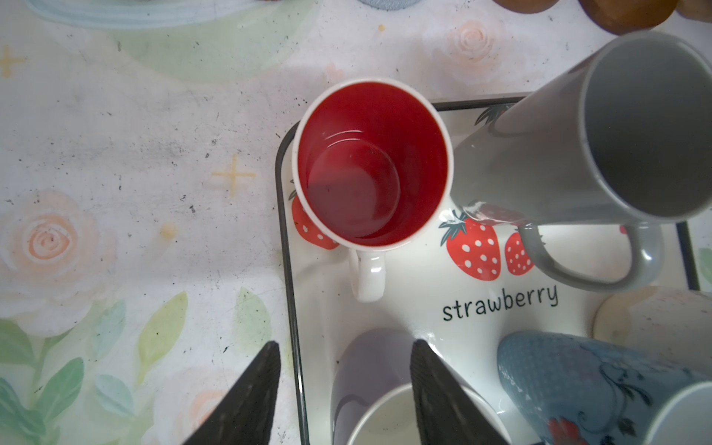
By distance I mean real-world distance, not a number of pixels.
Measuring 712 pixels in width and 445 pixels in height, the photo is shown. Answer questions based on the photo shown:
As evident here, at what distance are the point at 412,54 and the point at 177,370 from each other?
0.31m

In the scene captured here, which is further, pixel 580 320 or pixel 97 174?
pixel 580 320

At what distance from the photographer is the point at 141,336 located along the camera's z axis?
0.19m

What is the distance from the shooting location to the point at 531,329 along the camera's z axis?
0.22 metres

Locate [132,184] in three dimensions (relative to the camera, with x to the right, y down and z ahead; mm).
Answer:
(-166, -21, 193)

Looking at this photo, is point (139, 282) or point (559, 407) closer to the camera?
point (559, 407)

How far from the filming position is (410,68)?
0.740ft

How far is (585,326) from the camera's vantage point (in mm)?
222

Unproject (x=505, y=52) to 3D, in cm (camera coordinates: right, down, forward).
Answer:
(15.1, -14.4, 23.7)

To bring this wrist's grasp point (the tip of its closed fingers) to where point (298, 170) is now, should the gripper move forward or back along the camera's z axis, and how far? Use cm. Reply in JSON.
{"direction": "forward", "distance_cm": 3.0}

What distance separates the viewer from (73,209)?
0.616 ft

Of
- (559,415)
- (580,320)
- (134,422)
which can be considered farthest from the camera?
(580,320)

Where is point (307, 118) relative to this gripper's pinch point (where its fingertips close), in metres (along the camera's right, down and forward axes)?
(-0.019, -0.095, 0.030)

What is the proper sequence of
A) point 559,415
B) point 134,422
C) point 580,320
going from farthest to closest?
point 580,320 > point 134,422 > point 559,415

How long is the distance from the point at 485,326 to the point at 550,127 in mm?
160

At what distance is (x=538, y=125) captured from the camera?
4.85 inches

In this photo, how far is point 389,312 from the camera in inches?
7.98

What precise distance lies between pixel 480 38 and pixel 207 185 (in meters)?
0.27

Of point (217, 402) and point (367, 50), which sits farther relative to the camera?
point (367, 50)

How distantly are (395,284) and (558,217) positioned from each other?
115 millimetres

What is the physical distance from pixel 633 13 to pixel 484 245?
0.869 feet

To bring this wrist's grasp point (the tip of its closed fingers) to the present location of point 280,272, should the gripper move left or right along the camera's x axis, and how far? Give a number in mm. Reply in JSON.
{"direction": "left", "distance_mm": 52}

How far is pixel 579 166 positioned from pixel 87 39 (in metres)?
0.34

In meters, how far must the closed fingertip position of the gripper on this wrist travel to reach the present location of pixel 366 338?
0.11

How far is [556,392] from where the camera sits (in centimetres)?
14.6

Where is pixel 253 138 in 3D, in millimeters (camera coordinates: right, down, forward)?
(-77, -58, 205)

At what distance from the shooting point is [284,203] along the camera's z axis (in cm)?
19.3
